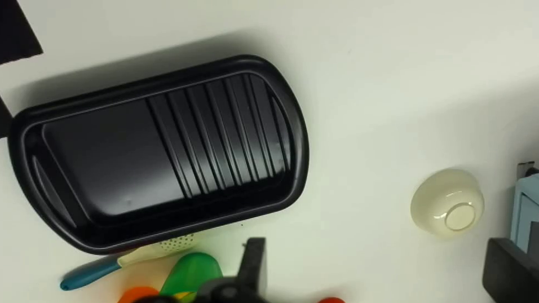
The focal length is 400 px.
(1) To hold on to the part of the black tray near (161, 154) with a single half-width crop, which side should I cut away, left or right?
A) right B) left
Solution: A)
(2) Is it false that the cream bowl near (447, 202) sits right of the photo's centre?
A) no B) yes
Solution: A)
(3) Suppose someone pokes the cream bowl near (447, 202) so it slides left in the picture; does it go toward the centre or away from the centre of the frame?
A) toward the centre B) away from the centre
Solution: A)
